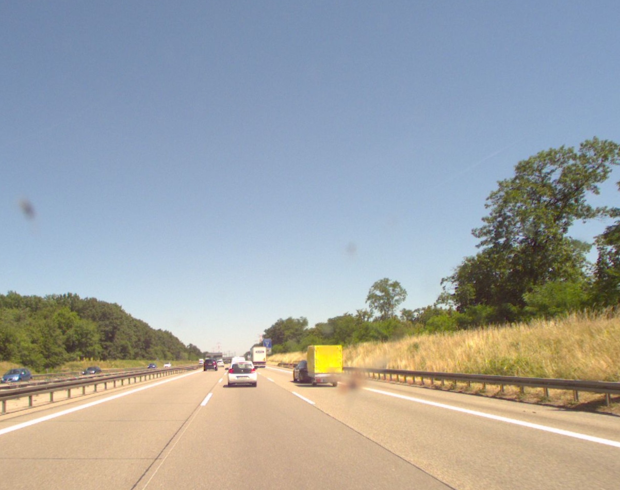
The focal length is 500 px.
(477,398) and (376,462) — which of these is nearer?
(376,462)

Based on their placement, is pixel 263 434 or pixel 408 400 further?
pixel 408 400

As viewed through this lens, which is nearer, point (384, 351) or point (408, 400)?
point (408, 400)

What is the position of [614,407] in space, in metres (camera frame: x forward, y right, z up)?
(14.15, 7.94, -4.35)

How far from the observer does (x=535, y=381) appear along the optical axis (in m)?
17.4

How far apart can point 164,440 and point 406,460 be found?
4513 mm

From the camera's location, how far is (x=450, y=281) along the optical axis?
3284 inches

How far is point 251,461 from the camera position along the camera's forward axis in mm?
6949

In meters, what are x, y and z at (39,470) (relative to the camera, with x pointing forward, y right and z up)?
(6.08, -3.79, -3.06)

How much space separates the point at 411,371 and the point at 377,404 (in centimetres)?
1817

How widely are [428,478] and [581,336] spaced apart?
1771 centimetres

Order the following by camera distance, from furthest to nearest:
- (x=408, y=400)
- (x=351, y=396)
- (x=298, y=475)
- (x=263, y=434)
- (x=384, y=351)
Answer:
1. (x=384, y=351)
2. (x=351, y=396)
3. (x=408, y=400)
4. (x=263, y=434)
5. (x=298, y=475)

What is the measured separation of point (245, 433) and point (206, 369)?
5873cm

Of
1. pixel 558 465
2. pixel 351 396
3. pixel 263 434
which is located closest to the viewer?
pixel 558 465

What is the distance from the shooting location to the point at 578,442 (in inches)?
359

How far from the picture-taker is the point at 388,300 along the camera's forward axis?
3065 inches

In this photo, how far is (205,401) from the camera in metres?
17.5

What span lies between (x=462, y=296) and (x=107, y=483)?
80.9 meters

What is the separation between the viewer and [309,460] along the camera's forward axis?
23.1 feet

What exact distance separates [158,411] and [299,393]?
8.76 metres

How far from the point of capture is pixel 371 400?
1802 centimetres

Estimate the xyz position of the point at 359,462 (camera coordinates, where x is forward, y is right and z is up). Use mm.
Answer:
(7038, 724, -3109)

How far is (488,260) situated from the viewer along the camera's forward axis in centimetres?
4688
